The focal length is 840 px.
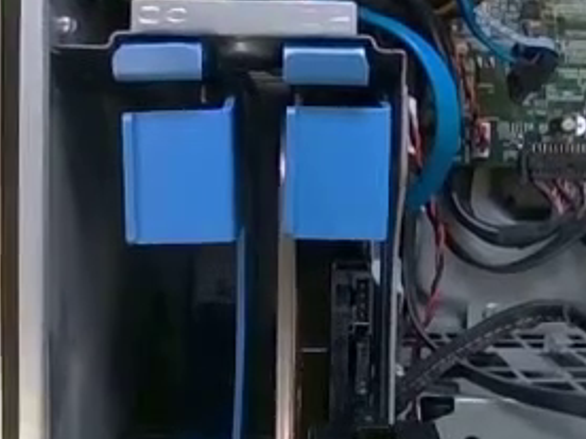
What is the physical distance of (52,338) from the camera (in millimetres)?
165

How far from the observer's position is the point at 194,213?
0.539ft

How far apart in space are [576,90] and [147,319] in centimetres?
17.0

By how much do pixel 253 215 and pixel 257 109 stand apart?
23 millimetres

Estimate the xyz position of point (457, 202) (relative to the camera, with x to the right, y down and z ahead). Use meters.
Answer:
(0.060, -0.006, 0.303)

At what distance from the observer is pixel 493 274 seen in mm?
312

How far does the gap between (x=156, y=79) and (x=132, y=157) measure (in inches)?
0.62

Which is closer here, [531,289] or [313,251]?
[313,251]

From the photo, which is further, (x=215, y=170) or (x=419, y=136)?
(x=419, y=136)

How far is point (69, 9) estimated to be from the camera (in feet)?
0.539

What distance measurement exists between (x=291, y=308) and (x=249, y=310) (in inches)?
1.16

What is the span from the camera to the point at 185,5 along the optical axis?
0.162 m

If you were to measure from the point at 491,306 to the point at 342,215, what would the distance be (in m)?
0.158

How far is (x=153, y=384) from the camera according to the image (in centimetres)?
29.3

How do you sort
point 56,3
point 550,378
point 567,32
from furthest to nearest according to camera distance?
point 567,32 → point 550,378 → point 56,3

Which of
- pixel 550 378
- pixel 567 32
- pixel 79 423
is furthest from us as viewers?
pixel 567 32

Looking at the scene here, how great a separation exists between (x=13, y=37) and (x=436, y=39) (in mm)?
109

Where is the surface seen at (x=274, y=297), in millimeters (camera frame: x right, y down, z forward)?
(-4, 17, 187)

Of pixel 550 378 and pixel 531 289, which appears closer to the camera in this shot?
pixel 550 378

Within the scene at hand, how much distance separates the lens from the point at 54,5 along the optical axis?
158 millimetres

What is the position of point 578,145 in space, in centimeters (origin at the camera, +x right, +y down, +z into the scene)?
(10.2, -2.7, 29.8)

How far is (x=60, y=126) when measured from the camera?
0.164m

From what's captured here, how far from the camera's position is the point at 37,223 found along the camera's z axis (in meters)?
0.154
